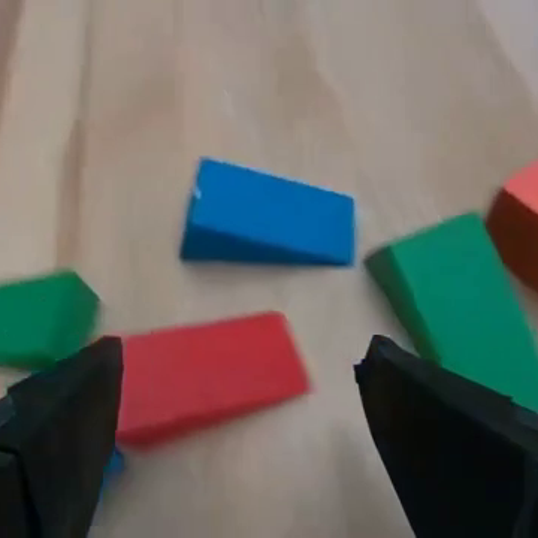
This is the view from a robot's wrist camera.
Q1. If one person said the red block at column 209, row 371 is left of the green block at column 27, row 319 and another said the green block at column 27, row 319 is left of the red block at column 209, row 371, which claim would be right, the first claim or the second claim?
A1. the second claim

Q2. To crop this photo so the green block at column 27, row 319 stays in but the red block at column 209, row 371 is cut off, which side should I trim from, left or right?
A2. right

Q3. If paint floods the photo upward from the bottom, does the blue block at column 263, row 218 stay clear of it longer than the green block at column 27, row 319?
A3. yes

Q4. Suppose a haze effect is added that grows stronger toward the bottom of the picture; which of the red block at column 209, row 371 or the blue block at column 263, row 218 looks hazier?
A4. the red block

